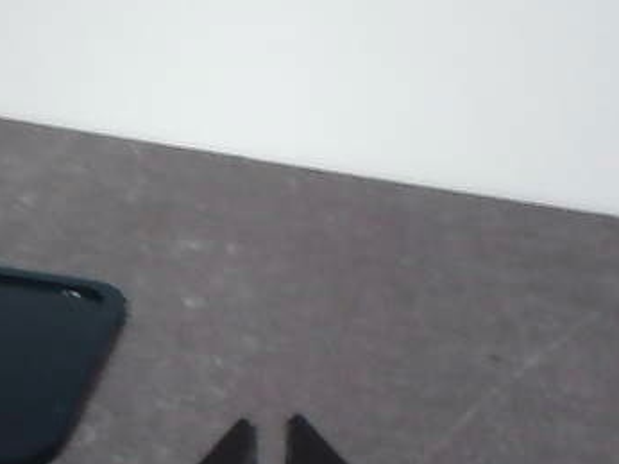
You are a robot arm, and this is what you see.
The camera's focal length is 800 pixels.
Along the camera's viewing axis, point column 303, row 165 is 75.6 cm out.
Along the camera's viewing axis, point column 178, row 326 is 46.5 cm out.
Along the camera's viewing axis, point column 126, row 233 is 56.0 cm out.
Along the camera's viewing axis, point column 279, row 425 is 39.9 cm out.
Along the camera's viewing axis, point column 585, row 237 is 71.3 cm out.
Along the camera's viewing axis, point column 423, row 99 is 73.4 cm out.
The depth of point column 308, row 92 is 73.1 cm.
